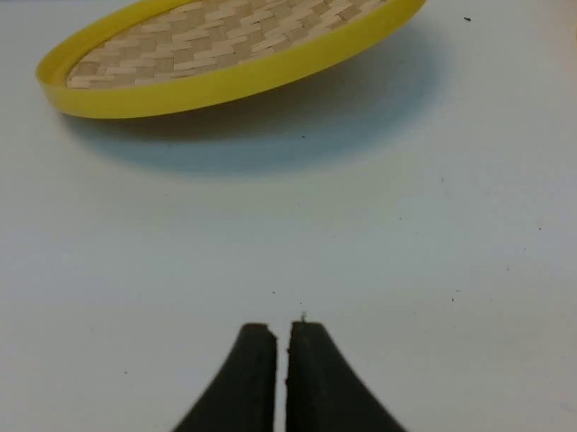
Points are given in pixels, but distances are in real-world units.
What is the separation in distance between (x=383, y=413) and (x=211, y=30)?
15.96 inches

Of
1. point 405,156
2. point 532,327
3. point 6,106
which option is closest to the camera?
point 532,327

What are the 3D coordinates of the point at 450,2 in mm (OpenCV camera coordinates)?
(130, -173, 519)

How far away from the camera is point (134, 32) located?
1.551ft

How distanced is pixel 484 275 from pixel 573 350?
0.049 m

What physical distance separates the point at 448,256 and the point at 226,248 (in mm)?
105

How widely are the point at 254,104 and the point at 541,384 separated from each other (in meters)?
0.242

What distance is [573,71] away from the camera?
1.422 ft

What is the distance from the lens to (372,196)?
1.107 ft

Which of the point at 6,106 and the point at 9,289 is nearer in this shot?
the point at 9,289

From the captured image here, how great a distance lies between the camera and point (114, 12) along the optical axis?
47.7 centimetres

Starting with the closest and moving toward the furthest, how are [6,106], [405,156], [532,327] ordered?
[532,327] → [405,156] → [6,106]

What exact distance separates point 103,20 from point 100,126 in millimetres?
119

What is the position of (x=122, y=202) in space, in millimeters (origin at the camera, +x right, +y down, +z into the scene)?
(-88, -7, 337)

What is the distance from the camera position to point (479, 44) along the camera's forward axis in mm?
465

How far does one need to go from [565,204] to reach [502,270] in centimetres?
6.4

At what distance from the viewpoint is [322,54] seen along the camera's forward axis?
12.95 inches

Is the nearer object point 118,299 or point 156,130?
point 118,299

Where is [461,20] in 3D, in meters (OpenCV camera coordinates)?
(0.132, -0.151, 0.495)

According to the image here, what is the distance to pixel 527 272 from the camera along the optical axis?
0.967 ft

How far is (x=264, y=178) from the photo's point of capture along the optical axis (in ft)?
1.151

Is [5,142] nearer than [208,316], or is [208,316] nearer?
[208,316]

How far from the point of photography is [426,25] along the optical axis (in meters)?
0.490
